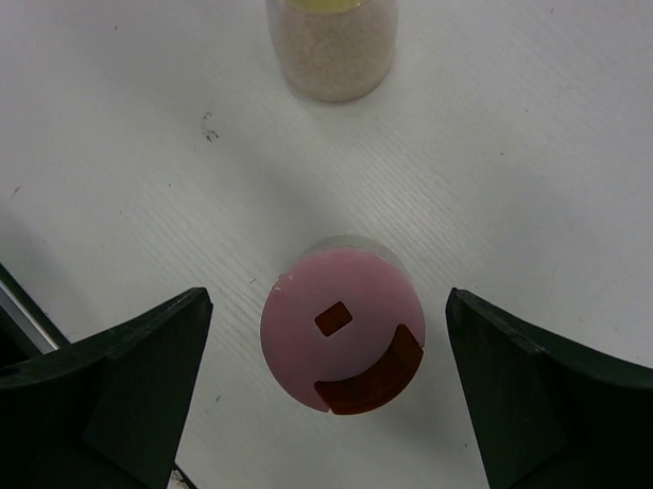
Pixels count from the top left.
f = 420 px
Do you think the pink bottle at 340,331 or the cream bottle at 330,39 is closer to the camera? the pink bottle
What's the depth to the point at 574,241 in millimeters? approximately 212 millimeters
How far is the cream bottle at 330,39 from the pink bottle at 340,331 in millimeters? approximately 114 millimeters
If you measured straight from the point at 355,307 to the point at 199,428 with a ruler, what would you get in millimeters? approximately 156 millimeters
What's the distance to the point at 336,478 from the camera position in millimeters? approximately 218 millimeters
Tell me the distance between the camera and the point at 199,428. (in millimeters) approximately 224 millimeters
